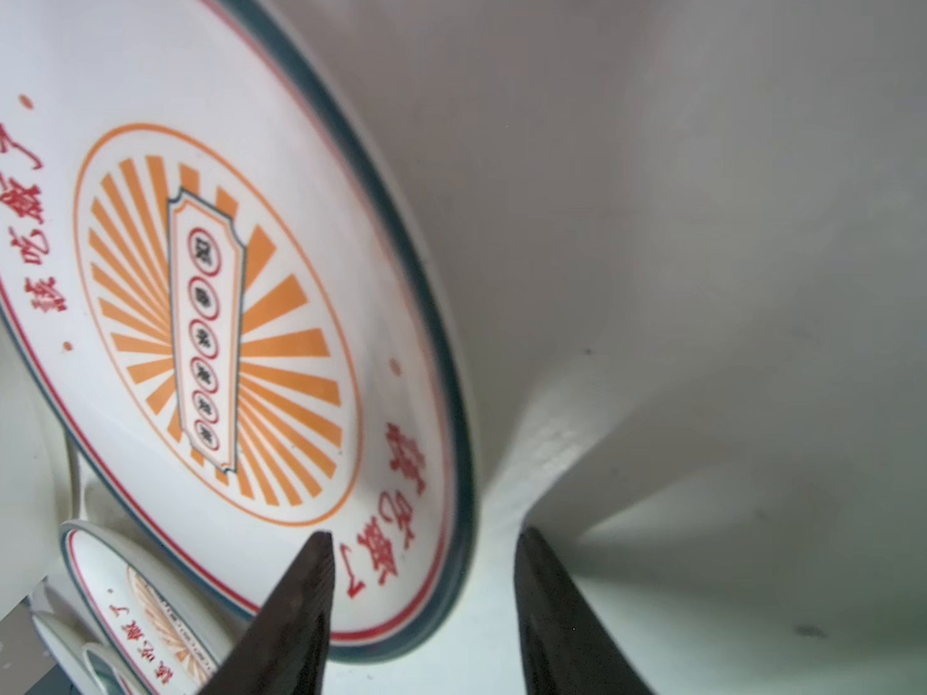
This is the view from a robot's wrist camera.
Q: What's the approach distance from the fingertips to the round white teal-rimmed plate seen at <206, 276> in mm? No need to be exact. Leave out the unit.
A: 41
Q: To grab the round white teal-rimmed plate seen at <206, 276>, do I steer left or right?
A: left
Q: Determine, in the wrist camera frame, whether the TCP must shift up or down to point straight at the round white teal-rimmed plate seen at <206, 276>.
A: up
